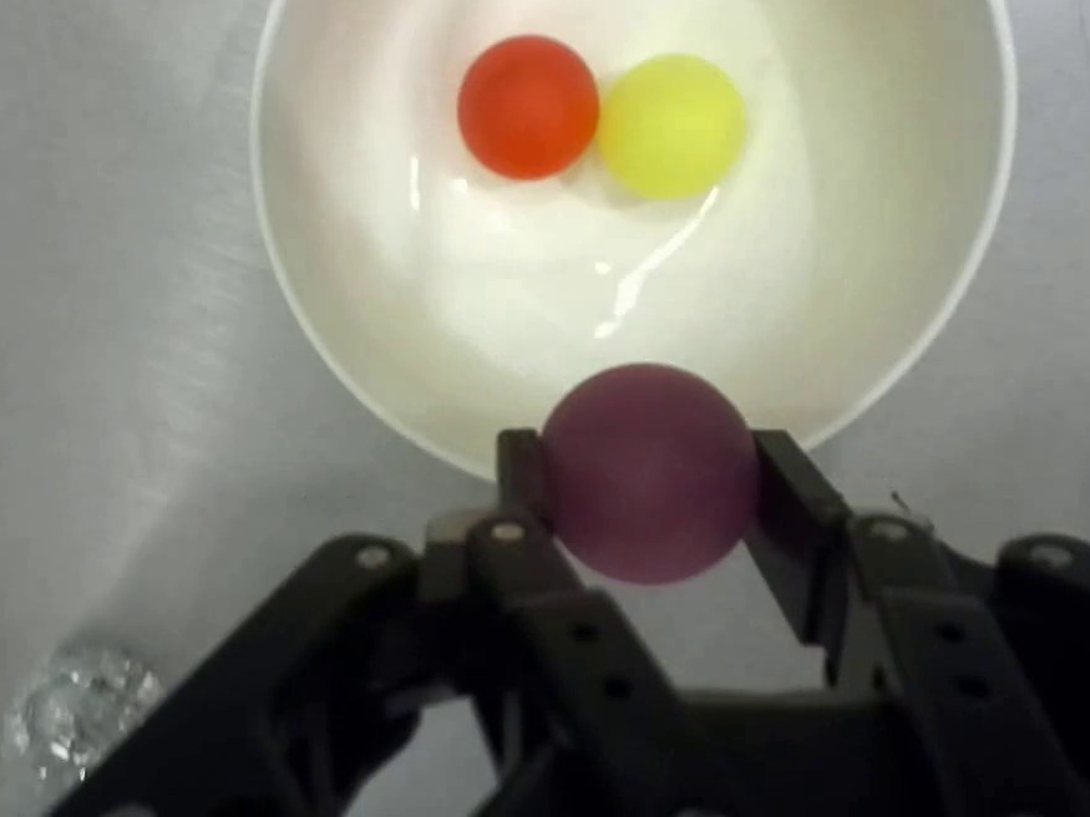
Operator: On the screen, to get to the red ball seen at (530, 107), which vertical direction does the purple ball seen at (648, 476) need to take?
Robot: Up
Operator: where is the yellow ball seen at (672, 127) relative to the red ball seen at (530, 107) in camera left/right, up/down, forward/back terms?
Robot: 0.037 metres right / 0.006 metres down / 0.003 metres back
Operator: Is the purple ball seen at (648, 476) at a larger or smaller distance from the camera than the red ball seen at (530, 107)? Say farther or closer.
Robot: Closer
